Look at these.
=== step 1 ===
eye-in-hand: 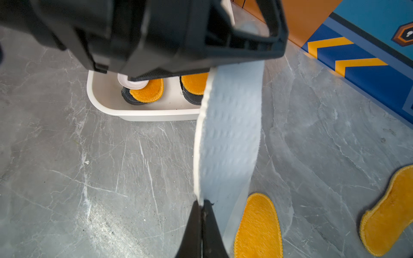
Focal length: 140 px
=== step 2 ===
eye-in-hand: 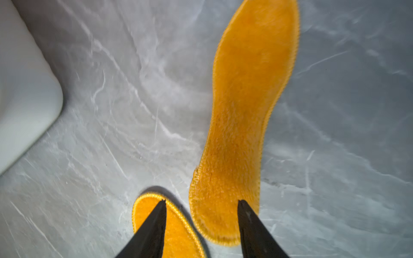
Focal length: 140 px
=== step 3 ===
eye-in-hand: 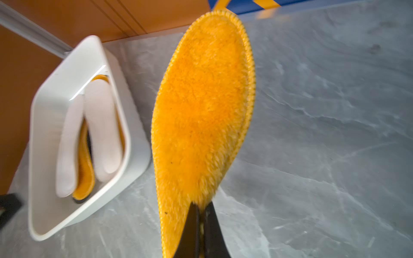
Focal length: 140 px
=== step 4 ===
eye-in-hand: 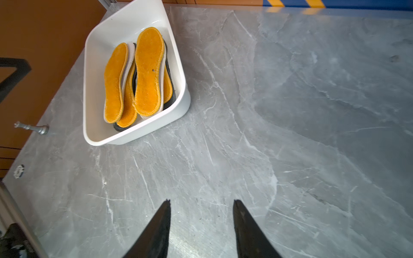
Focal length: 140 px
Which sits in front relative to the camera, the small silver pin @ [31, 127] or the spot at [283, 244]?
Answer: the spot at [283, 244]
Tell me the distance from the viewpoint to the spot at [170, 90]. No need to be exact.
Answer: approx. 332 millimeters
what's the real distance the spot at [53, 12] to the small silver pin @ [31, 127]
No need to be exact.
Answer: approx. 364 millimeters
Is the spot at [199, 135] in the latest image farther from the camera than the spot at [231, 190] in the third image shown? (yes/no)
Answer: yes
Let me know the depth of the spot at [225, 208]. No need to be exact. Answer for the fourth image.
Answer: approx. 256 millimeters
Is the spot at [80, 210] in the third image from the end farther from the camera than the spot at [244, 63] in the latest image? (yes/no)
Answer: no
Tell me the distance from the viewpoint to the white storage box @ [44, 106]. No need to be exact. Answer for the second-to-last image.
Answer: approx. 379 millimeters
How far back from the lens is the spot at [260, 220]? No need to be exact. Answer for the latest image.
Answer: approx. 237 millimeters
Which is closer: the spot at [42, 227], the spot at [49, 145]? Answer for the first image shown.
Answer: the spot at [42, 227]
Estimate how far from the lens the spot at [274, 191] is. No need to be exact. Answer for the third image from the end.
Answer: approx. 159 millimeters
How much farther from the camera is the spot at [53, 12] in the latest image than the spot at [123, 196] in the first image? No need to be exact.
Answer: 239 millimeters
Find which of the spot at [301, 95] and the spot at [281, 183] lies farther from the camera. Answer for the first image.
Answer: the spot at [301, 95]
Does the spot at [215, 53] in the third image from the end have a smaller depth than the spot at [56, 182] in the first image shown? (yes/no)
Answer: yes
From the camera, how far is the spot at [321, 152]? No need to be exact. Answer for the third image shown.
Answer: approx. 187 millimeters
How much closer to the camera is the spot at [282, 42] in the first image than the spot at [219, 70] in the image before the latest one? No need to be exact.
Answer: 28 millimeters
